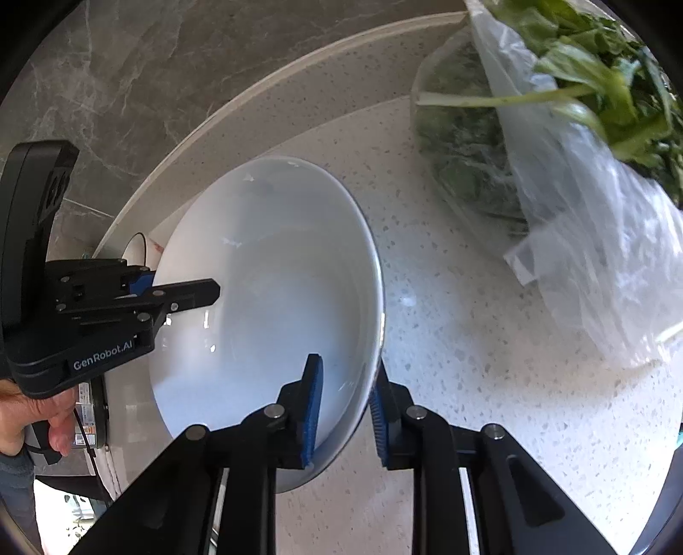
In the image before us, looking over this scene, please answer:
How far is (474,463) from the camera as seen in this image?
59 millimetres

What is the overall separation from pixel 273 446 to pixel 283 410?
0.01 metres

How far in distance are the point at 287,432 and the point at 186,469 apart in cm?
3.2

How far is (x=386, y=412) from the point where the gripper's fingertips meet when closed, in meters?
0.06

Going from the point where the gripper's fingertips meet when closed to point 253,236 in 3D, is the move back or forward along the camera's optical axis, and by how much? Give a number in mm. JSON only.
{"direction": "forward", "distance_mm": 27}

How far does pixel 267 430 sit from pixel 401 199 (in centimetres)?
14.0

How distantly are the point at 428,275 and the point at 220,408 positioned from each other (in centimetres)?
14.5

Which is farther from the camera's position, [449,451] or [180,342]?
[180,342]

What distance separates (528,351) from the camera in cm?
10.2

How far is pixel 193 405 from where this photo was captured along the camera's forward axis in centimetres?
13.5

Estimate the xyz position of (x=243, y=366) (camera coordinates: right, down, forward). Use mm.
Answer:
(-62, 41, 154)

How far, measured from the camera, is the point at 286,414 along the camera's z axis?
0.07 m

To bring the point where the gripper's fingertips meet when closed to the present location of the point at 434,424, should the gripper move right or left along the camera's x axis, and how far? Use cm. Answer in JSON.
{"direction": "right", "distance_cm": 2.6}

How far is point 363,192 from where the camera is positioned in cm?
16.0

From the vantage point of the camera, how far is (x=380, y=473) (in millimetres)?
129

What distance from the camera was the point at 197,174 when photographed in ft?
0.74

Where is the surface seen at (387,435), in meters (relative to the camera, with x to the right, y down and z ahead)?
(0.013, 0.038, 0.066)

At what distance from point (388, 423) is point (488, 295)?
0.284 ft

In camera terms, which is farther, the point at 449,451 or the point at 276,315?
the point at 276,315

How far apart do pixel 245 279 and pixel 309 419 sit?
11.5 cm

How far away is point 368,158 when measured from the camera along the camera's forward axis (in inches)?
6.43

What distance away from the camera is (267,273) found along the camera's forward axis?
159 millimetres

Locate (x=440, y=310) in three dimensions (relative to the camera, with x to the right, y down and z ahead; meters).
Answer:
(0.050, 0.005, 0.127)

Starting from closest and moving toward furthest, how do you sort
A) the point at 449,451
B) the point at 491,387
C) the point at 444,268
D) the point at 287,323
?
the point at 449,451, the point at 491,387, the point at 444,268, the point at 287,323

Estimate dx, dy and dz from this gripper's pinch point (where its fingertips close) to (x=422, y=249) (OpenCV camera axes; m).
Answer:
(0.043, -0.064, 0.008)

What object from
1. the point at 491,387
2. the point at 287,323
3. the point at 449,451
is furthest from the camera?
the point at 287,323

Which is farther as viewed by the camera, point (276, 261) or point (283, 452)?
point (276, 261)
